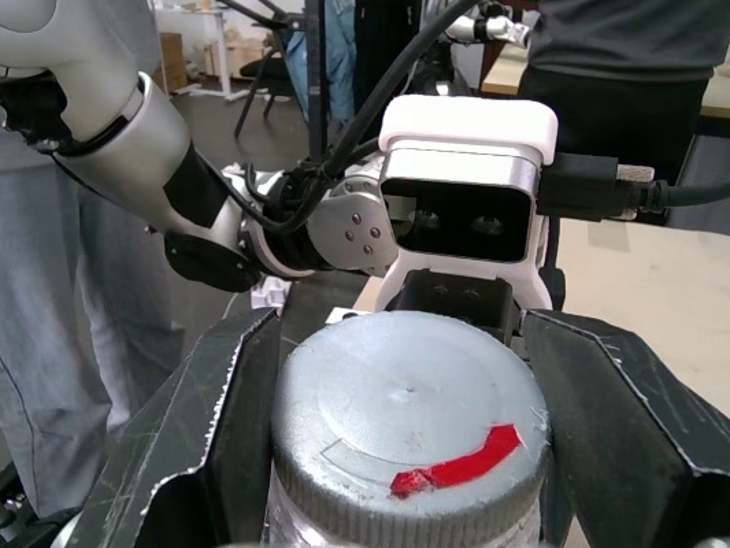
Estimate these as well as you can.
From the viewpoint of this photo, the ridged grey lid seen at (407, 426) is 3 in away.
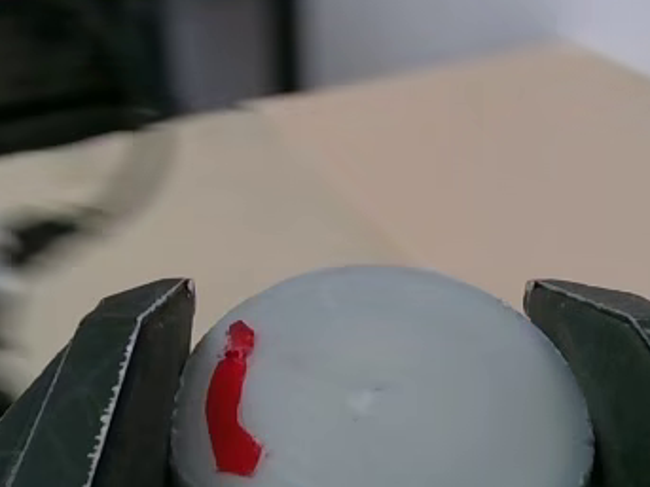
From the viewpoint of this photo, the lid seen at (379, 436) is 3 in away.
